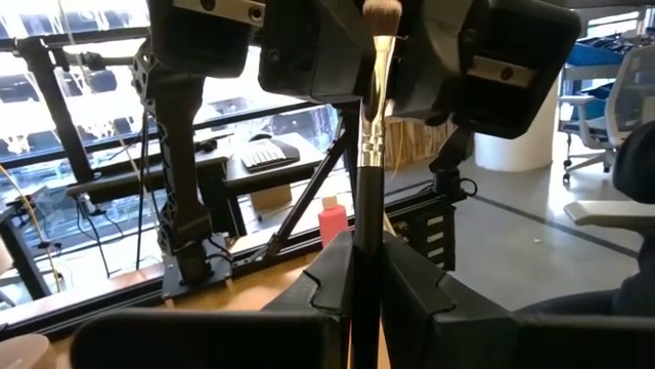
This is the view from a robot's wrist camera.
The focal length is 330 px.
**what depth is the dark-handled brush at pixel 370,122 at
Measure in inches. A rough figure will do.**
4 inches.

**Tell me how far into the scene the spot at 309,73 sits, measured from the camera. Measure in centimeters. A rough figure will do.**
14 centimeters.

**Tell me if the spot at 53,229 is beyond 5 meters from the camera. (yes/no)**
No.

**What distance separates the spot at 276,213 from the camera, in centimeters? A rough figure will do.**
302 centimeters.

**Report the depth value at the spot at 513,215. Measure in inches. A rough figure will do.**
95 inches.

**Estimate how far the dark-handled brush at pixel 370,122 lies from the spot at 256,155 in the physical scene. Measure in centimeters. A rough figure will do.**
120 centimeters.

